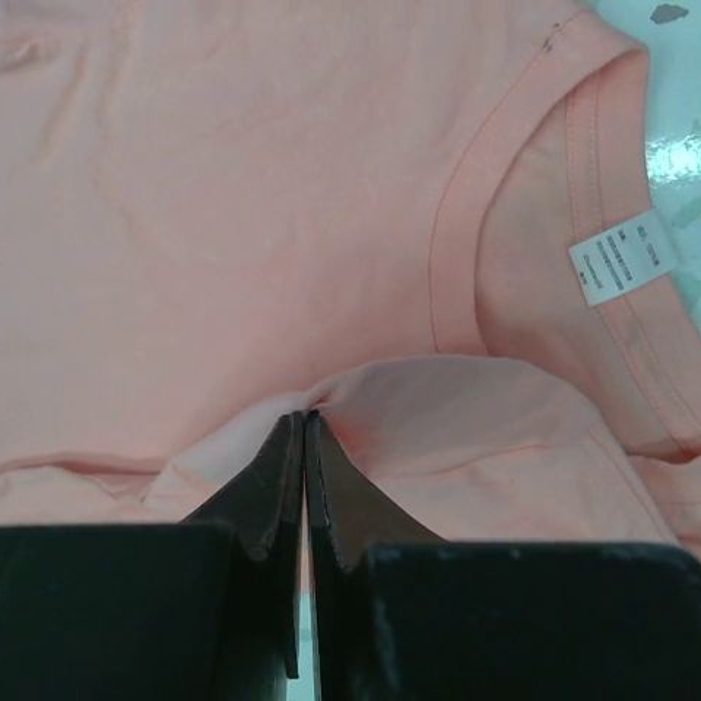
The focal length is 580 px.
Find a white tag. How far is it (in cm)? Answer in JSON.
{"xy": [630, 254], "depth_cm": 22.2}
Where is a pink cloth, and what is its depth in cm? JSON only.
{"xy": [149, 218], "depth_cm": 30.3}
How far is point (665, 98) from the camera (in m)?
0.210
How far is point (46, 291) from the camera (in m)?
0.340
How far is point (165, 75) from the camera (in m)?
0.281
